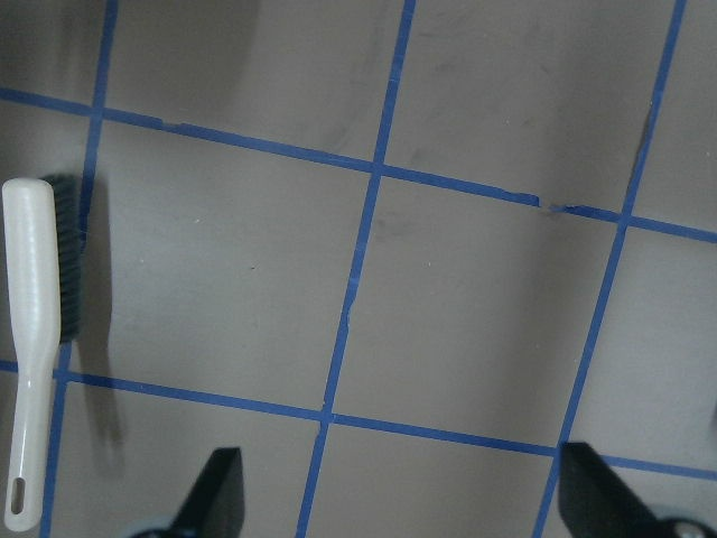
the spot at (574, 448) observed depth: 13.9 centimetres
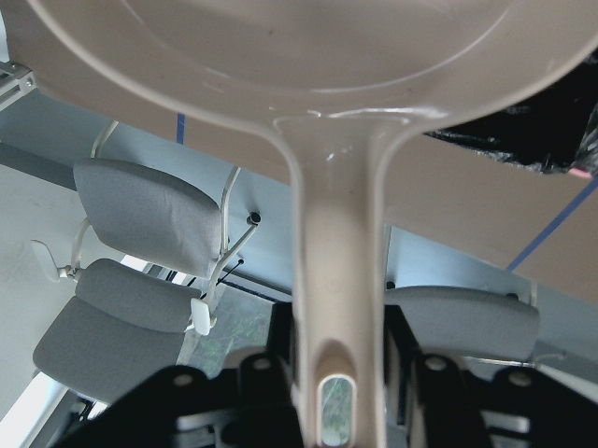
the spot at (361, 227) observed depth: 13.8 centimetres
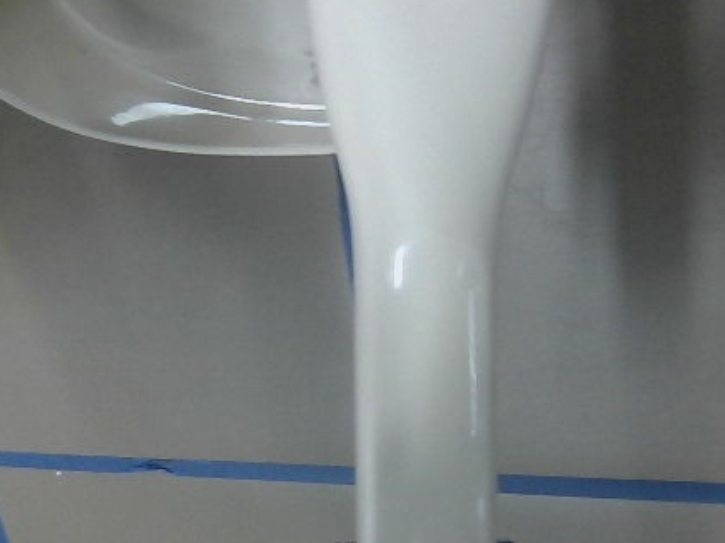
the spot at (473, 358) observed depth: 12.4 centimetres
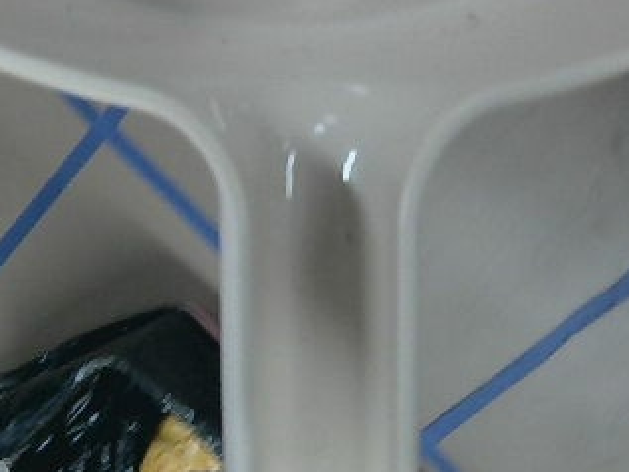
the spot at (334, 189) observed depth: 14.8 centimetres
